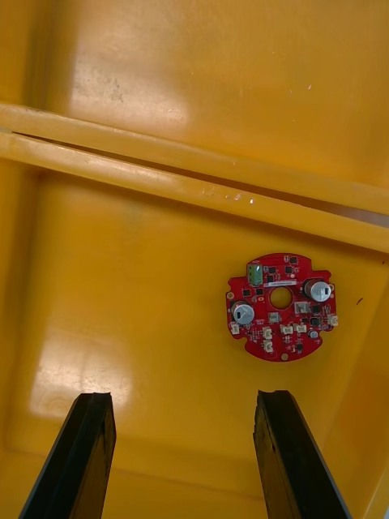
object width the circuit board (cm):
8.9
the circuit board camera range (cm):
26.9
